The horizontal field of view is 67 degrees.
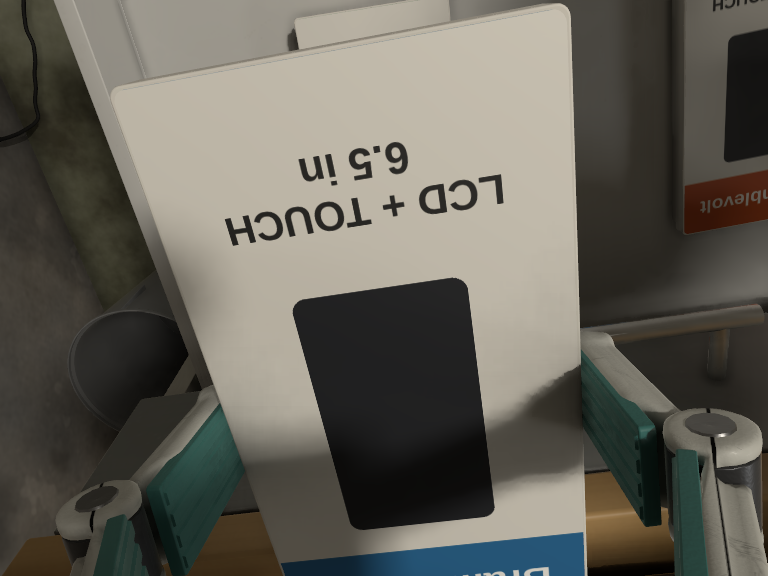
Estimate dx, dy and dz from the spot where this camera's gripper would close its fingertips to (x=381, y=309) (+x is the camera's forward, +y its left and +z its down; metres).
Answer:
(-0.021, 0.006, -0.031)

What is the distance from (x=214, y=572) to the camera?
0.922 feet

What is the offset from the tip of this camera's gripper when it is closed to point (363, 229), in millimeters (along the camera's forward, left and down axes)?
(-30, 11, -51)

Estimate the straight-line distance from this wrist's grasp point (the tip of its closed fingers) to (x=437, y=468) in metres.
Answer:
0.02

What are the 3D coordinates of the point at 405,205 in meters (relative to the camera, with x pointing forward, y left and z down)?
(0.135, -0.005, -0.019)

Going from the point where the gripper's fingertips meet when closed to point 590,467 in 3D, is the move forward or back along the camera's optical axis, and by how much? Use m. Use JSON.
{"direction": "forward", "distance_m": 0.120}

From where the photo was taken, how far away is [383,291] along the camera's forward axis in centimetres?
14.5

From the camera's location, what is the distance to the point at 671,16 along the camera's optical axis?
388 millimetres

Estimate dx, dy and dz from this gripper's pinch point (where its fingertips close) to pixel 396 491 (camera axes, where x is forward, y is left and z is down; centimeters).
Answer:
(0.7, 0.2, 2.5)

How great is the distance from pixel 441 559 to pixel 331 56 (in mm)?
155

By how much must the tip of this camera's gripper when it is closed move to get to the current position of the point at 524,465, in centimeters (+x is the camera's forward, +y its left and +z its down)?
(0.1, -3.6, 1.6)

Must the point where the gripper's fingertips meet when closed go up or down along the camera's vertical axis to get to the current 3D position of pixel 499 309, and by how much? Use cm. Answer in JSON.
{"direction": "up", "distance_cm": 3.1}

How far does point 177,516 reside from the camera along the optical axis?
132 millimetres

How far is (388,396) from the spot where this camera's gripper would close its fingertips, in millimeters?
12

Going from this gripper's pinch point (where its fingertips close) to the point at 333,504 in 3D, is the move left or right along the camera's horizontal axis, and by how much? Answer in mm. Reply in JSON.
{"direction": "left", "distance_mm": 21}

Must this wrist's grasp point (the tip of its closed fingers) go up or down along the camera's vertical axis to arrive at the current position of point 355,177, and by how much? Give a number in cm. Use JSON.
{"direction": "up", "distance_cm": 6.2}

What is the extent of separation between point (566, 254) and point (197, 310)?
0.09 m

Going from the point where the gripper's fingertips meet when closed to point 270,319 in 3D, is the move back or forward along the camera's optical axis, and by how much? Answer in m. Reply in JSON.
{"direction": "back", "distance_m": 0.019}

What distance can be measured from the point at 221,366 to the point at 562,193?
9.8 centimetres

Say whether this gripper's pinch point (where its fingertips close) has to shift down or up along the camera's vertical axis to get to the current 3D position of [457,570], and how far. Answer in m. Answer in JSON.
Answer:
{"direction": "down", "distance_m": 0.056}
